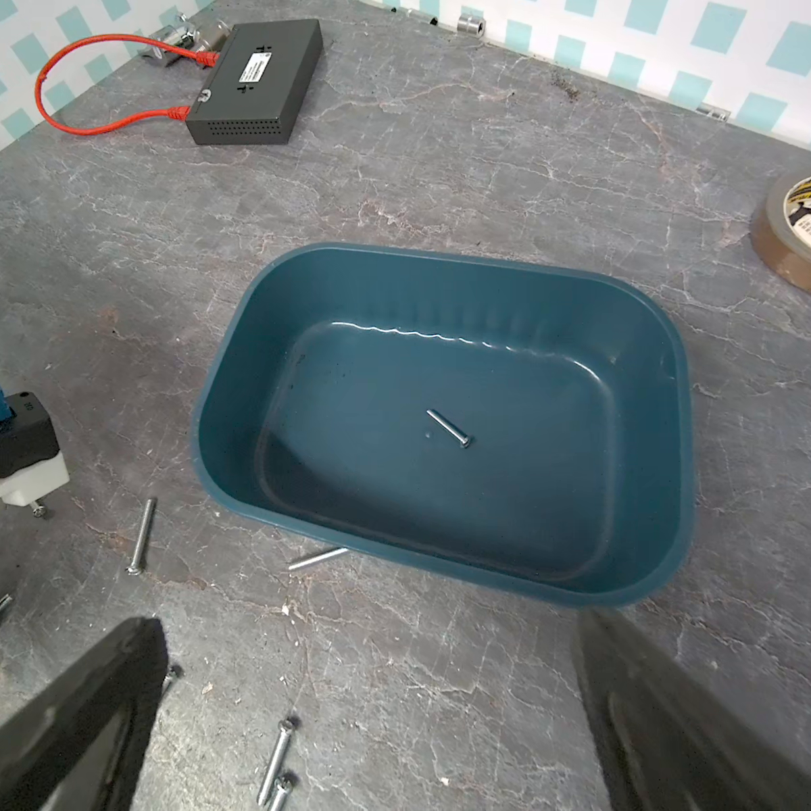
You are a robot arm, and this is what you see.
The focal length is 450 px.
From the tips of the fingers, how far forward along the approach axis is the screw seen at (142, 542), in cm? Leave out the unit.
15.3

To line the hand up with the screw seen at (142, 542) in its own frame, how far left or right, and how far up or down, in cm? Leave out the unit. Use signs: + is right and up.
[-14.5, -11.8]

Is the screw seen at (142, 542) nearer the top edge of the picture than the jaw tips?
yes

